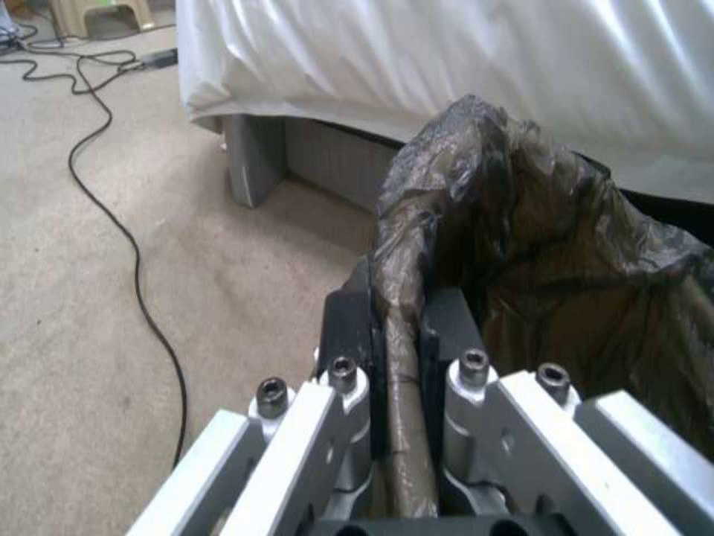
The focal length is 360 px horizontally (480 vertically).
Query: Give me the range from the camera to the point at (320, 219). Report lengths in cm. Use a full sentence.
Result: The point at (320, 219) lies at roughly 81.7 cm from the camera.
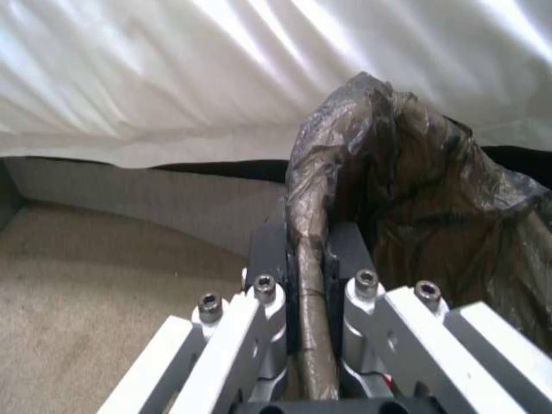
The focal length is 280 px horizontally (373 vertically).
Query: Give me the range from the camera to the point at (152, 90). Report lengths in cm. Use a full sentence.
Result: The point at (152, 90) lies at roughly 32.3 cm from the camera.
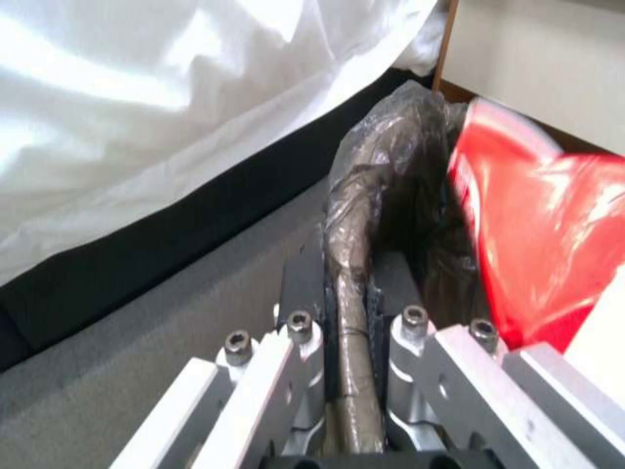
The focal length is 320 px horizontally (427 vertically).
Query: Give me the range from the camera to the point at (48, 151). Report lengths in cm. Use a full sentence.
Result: The point at (48, 151) lies at roughly 16.4 cm from the camera.
